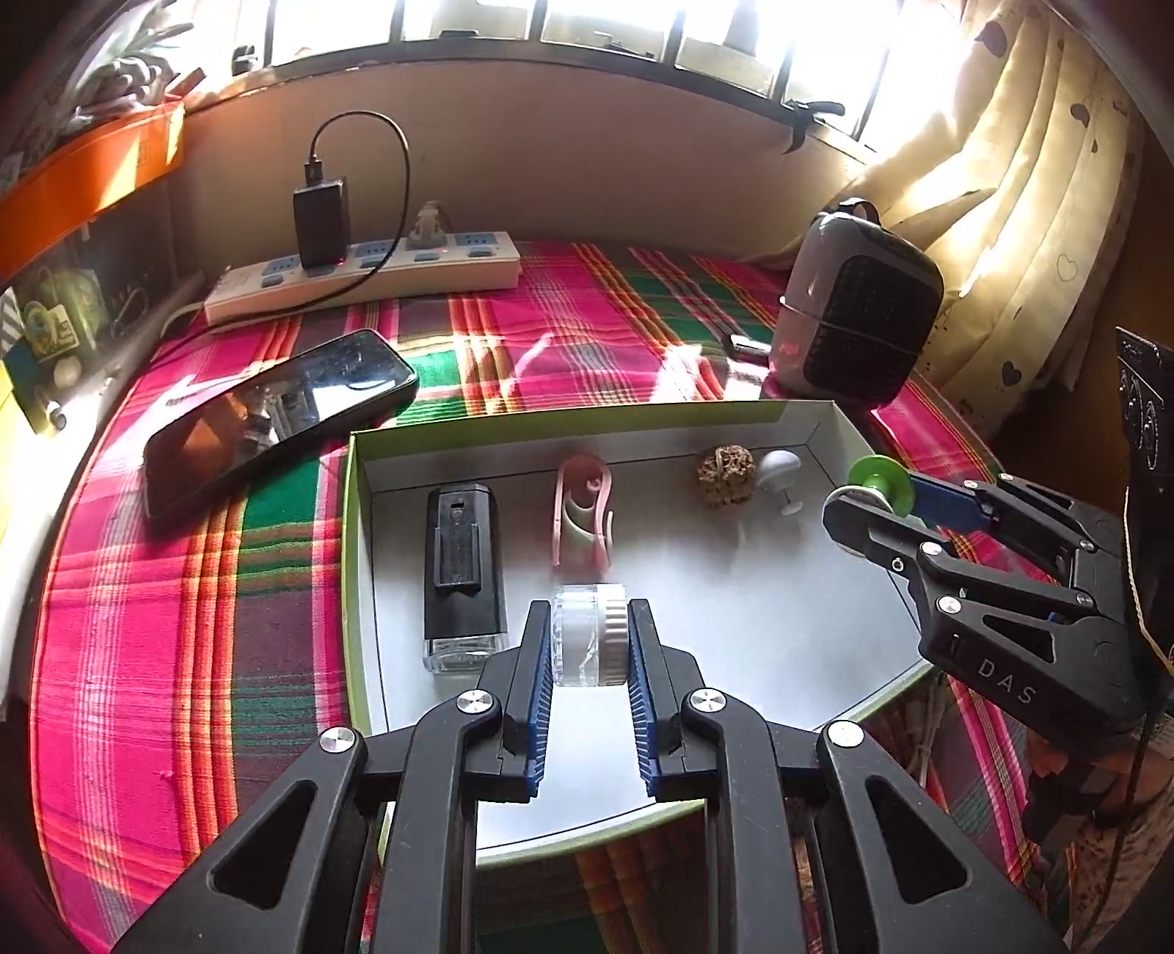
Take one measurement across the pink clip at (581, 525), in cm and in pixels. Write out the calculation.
Actual size ≈ 4.3 cm
Opposite edges: (581, 564), (583, 455)
Size in pixels = √((583 - 581)² + (564 - 455)²) = 109 px
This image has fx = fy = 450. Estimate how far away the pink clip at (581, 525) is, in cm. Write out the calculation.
Distance = focal length · actual size / size in pixels = 450 · 4.3 / 109 = 17.8 cm
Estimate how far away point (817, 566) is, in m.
0.191
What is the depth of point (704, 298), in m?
0.371
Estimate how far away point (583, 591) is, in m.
0.115
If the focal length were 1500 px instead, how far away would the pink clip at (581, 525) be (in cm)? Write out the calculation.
Distance = focal length · actual size / size in pixels = 1500 · 4.3 / 109 = 59.2 cm
